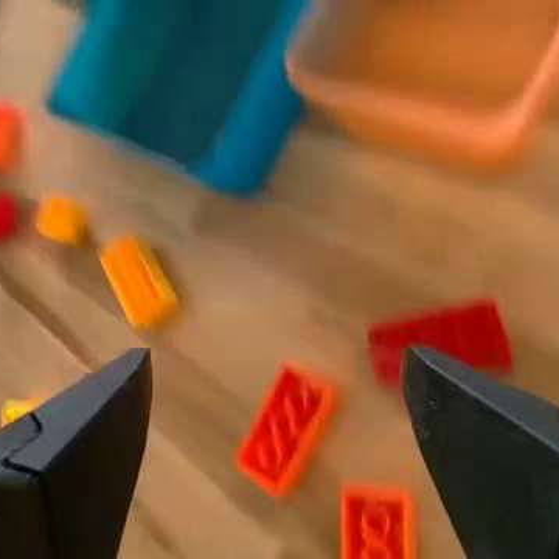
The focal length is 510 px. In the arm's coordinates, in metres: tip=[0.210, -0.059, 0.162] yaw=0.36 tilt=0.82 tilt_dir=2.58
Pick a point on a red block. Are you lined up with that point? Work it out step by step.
Red block: at (461, 331)
Going straight down, the gripper lands at: (446, 396)
Offset right in the image ≈ 0.013 m
Offset up in the image ≈ 0.030 m
Image right, in the arm's axes = (cos(yaw), sin(yaw)) = (cos(0.36), sin(0.36)) = (0.936, 0.352)
Image up, in the arm's axes = (-sin(yaw), cos(yaw)) = (-0.352, 0.936)
Move = offset right · image right + offset up · image up = 0.013 · (0.936, 0.352) + 0.030 · (-0.352, 0.936) = (0.002, 0.033) m
New position = tip + move = (0.210, -0.059) + (0.002, 0.033) = (0.212, -0.026) m
Distance to move = √(0.002² + 0.033²) = 0.033 m
Lined up (within 0.02 m)? 0.033 ≥ 0.02, so no
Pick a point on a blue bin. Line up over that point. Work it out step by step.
Blue bin: at (171, 83)
Going straight down, the gripper lands at: (446, 396)
Offset right in the image ≈ -0.189 m
Offset up in the image ≈ 0.256 m
Image right, in the arm's axes = (cos(yaw), sin(yaw)) = (cos(0.36), sin(0.36)) = (0.936, 0.352)
Image up, in the arm's axes = (-sin(yaw), cos(yaw)) = (-0.352, 0.936)
Move = offset right · image right + offset up · image up = -0.189 · (0.936, 0.352) + 0.256 · (-0.352, 0.936) = (-0.267, 0.173) m
New position = tip + move = (0.210, -0.059) + (-0.267, 0.173) = (-0.057, 0.114) m
Distance to move = √((-0.267)² + 0.173²) = 0.318 m
Lined up already (within 0.02 m)? 0.318 ≥ 0.02, so no
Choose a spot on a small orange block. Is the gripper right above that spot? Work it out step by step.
Small orange block: at (298, 406)
Going straight down, the gripper lands at: (446, 396)
Offset right in the image ≈ -0.073 m
Offset up in the image ≈ -0.004 m
Image right, in the arm's axes = (cos(yaw), sin(yaw)) = (cos(0.36), sin(0.36)) = (0.936, 0.352)
Image up, in the arm's axes = (-sin(yaw), cos(yaw)) = (-0.352, 0.936)
Move = offset right · image right + offset up · image up = -0.073 · (0.936, 0.352) + (-0.004) · (-0.352, 0.936) = (-0.067, -0.029) m
New position = tip + move = (0.210, -0.059) + (-0.067, -0.029) = (0.143, -0.088) m
Distance to move = √((-0.067)² + (-0.029)²) = 0.073 m
Lined up (within 0.02 m)? 0.073 ≥ 0.02, so no
